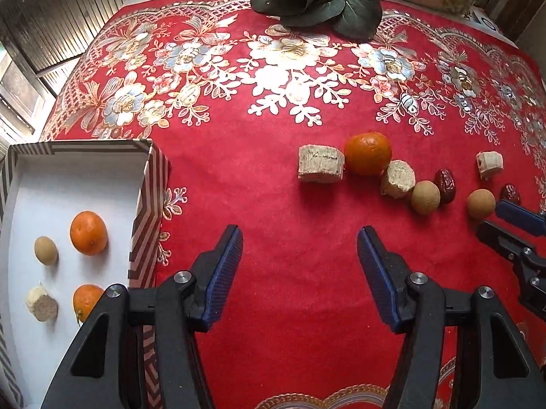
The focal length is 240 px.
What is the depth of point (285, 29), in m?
0.236
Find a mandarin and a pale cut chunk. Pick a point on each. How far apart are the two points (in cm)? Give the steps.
Mandarin: pixel (366, 152), depth ≈ 15.7 cm
Pale cut chunk: pixel (320, 163), depth ≈ 14.9 cm
Offset across the image ≈ 3.2 cm
Depth offset = 15.7 - 14.9 = 0.8 cm
Straight-line distance = √(offset across the image² + depth offset²) = √(3.2² + 0.8²) = 3.3 cm
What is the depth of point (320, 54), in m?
0.224
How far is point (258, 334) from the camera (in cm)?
12.9
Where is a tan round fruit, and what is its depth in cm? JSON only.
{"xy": [426, 195], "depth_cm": 15.7}
